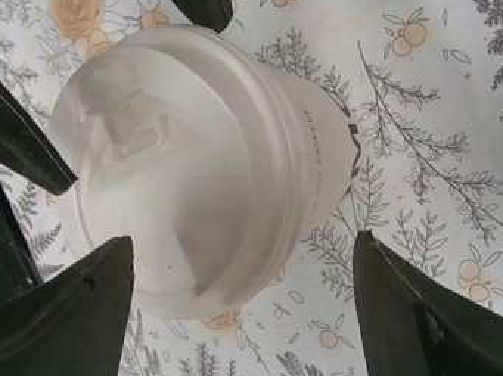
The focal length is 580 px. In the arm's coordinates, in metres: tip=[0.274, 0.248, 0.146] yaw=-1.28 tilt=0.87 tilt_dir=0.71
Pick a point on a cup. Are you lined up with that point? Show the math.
Cup: at (210, 155)
Going straight down, the gripper lands at: (258, 243)
Error right in the image ≈ -0.014 m
Error up in the image ≈ 0.024 m
Image right, in the arm's axes = (cos(yaw), sin(yaw)) = (cos(-1.28), sin(-1.28)) = (0.287, -0.958)
Image up, in the arm's axes = (-sin(yaw), cos(yaw)) = (0.958, 0.287)
Move = error right × image right + error up × image up = -0.014 × (0.287, -0.958) + 0.024 × (0.958, 0.287) = (0.019, 0.020) m
Target = tip + move = (0.274, 0.248) + (0.019, 0.020) = (0.293, 0.268) m
Distance to move = √(0.019² + 0.020²) = 0.028 m
Lined up (within 0.02 m)? 0.028 ≥ 0.02, so no
